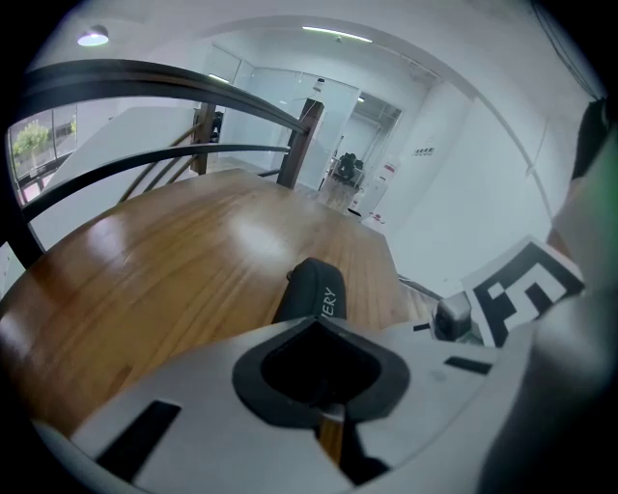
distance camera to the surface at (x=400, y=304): 24.5 centimeters
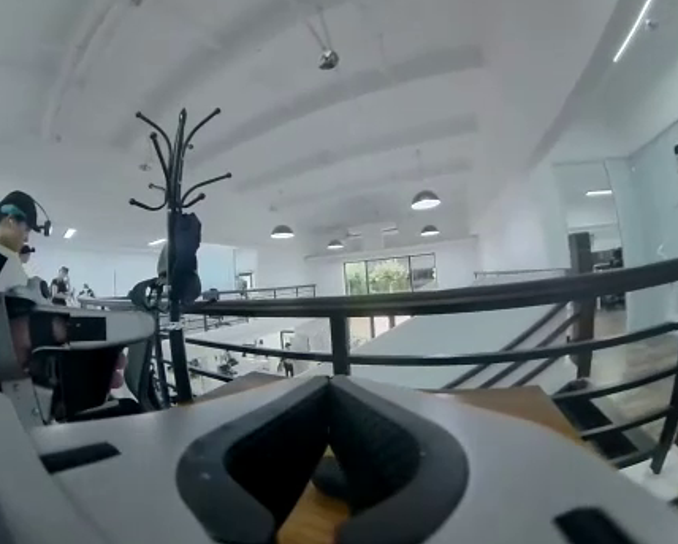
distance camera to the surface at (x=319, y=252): 582.1 centimeters
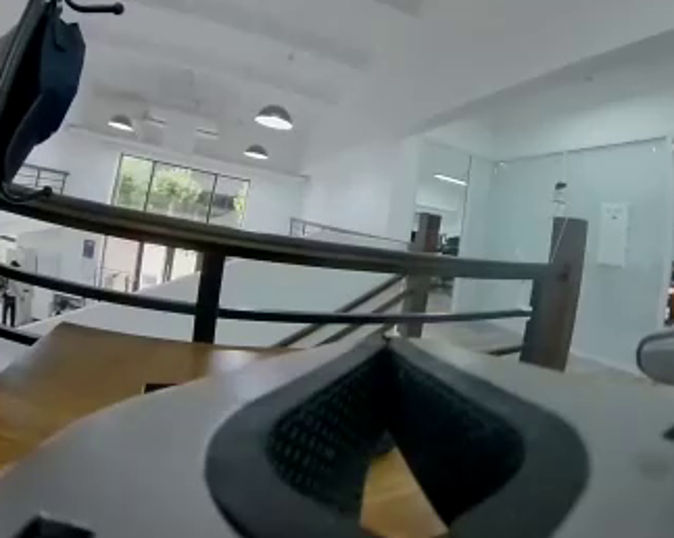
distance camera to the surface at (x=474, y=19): 195.0 centimeters
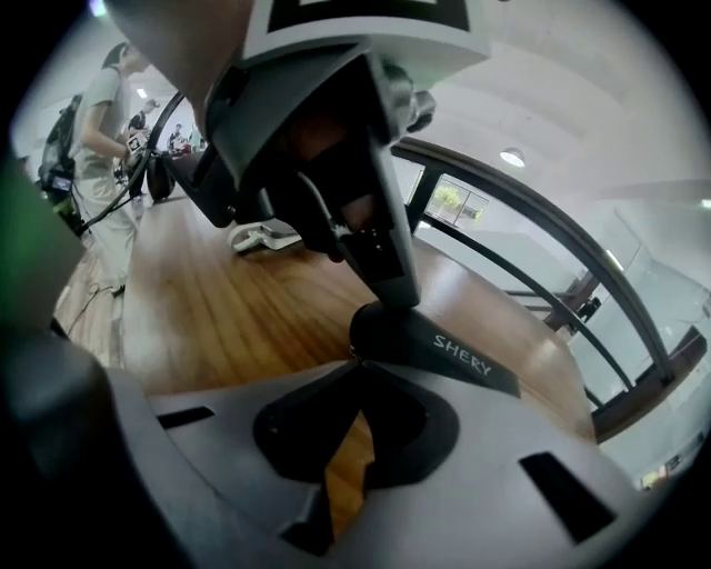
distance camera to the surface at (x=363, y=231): 8.4 centimeters
